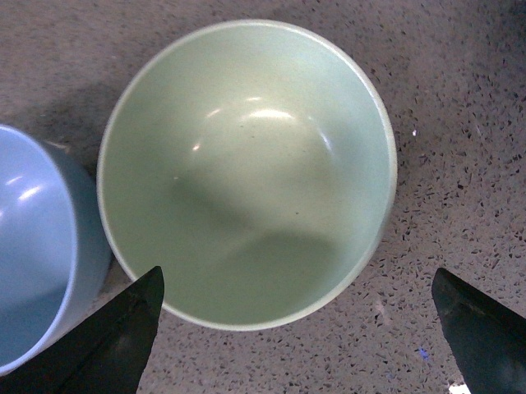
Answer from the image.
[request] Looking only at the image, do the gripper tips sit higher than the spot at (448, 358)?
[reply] Yes.
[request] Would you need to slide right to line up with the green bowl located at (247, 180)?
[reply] no
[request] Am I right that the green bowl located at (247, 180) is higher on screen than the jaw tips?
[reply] Yes.
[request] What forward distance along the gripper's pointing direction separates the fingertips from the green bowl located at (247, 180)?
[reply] 0.088 m from the fingertips.
